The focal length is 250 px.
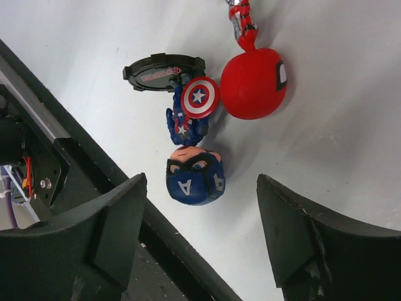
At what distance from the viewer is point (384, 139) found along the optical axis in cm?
13.5

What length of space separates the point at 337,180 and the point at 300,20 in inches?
4.01

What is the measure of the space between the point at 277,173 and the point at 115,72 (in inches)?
7.10

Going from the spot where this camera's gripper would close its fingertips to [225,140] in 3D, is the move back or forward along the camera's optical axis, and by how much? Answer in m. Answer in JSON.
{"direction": "forward", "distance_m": 0.036}

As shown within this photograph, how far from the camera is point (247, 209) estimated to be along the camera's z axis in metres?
0.181

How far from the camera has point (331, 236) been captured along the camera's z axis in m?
0.063

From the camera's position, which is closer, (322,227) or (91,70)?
(322,227)

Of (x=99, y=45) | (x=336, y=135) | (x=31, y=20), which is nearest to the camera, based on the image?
(x=336, y=135)

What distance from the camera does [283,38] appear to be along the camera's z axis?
0.158 metres

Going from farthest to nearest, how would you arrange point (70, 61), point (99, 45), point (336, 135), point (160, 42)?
point (70, 61), point (99, 45), point (160, 42), point (336, 135)

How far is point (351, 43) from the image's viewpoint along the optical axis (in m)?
0.139

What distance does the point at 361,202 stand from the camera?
0.143 meters

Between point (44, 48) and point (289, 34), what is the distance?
0.967 feet

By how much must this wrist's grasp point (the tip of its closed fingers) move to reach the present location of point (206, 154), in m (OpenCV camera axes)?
(0.003, -0.016, 0.011)

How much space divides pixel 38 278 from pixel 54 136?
0.952 ft

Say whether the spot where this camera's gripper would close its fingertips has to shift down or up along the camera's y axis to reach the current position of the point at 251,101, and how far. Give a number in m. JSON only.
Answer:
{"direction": "up", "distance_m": 0.045}

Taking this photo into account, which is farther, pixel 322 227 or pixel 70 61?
pixel 70 61

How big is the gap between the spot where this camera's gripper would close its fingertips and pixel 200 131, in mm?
34

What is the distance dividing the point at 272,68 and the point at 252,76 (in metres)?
0.012

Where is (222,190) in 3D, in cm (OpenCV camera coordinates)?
(1.3, 2.6, 16.5)

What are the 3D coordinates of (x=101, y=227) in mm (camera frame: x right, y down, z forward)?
(-35, 26, 84)

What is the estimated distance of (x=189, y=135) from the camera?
0.555 feet

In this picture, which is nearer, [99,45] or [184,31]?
[184,31]

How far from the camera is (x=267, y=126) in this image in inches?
6.61

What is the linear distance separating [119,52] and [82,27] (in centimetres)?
6.6

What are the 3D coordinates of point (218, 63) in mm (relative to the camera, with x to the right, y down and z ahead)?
(11, -66, 182)

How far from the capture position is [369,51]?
0.443 feet
